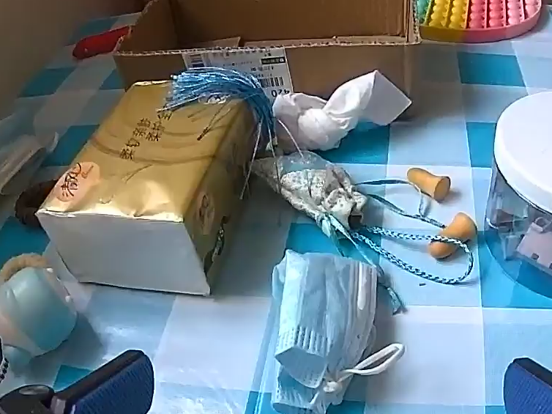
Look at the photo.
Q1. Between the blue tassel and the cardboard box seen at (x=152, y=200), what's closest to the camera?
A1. Of the blue tassel and the cardboard box seen at (x=152, y=200), the shallower in depth is the cardboard box.

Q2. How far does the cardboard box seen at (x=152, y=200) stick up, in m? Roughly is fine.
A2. The cardboard box seen at (x=152, y=200) stands 0.06 metres high.

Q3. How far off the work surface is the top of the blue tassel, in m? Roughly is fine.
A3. The top of the blue tassel is 0.07 metres above the work surface.

